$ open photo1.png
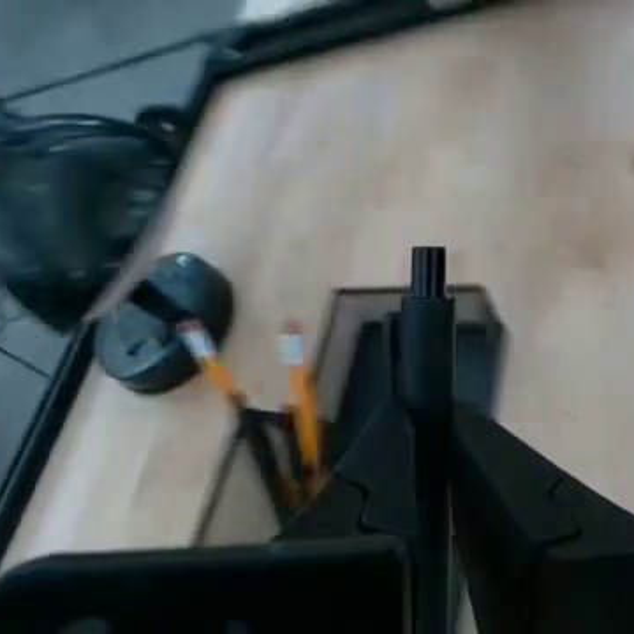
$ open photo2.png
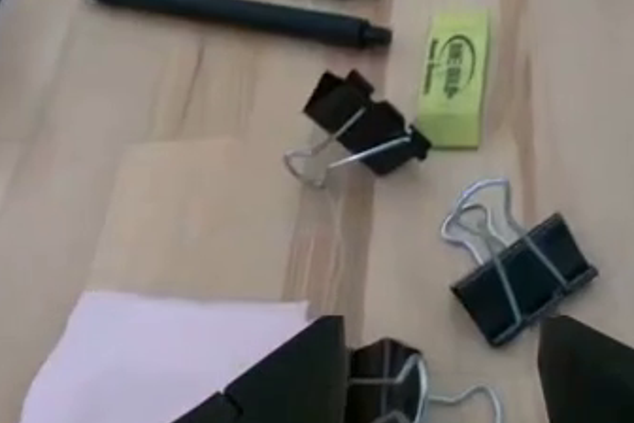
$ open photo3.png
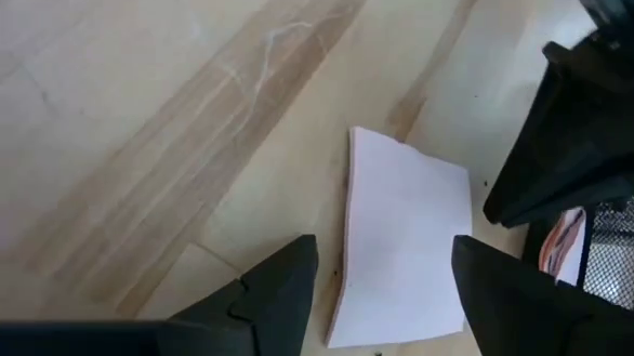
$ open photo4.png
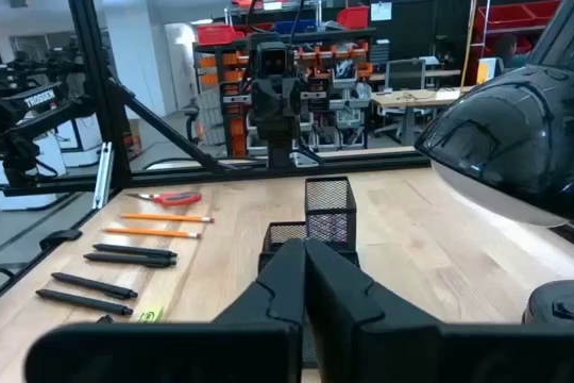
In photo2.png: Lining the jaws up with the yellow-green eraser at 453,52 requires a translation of 1.2 centimetres right and 4.1 centimetres up.
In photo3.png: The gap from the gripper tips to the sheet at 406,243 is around 2.2 centimetres.
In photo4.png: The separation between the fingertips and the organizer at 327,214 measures 25.7 centimetres.
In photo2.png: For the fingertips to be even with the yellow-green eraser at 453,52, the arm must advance 11.1 centimetres.
